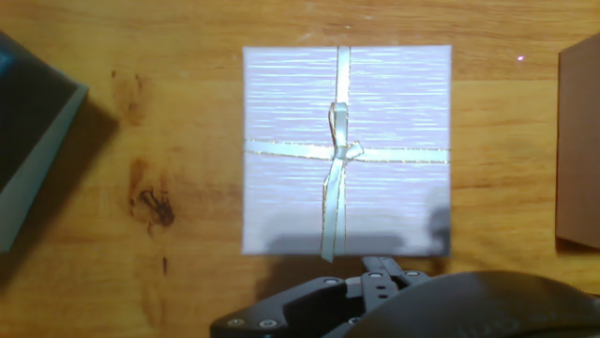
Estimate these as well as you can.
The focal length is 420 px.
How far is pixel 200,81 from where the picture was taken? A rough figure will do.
Roughly 34 centimetres
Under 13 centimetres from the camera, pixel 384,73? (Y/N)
N
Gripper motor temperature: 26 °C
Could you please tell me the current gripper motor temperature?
26 °C
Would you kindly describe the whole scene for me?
A pale lilac box with a shiny striped top, tied with a light ribbon and bow, sits on a wooden surface. A dark object is partly visible at the left edge and a brown one at the right edge. Part of a dark gripper shows at the bottom of the view.
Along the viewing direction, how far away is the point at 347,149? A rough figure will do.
Roughly 30 centimetres
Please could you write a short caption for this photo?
Ribbon-tied box on a wooden surface
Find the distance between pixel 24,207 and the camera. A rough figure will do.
Roughly 33 centimetres
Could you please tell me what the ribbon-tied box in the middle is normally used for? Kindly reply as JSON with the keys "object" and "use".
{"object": "gift box", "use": "holding and presenting a gift"}
